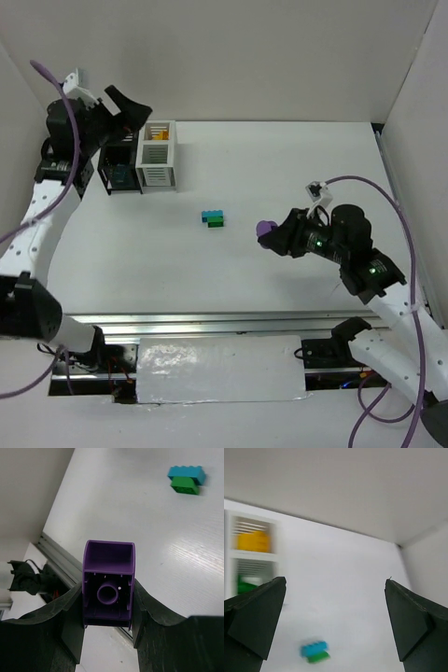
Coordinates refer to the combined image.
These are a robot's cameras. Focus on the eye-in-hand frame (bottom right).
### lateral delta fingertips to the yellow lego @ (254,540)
Should be 0.186 m to the left.

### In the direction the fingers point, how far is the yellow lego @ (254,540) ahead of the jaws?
0.203 m.

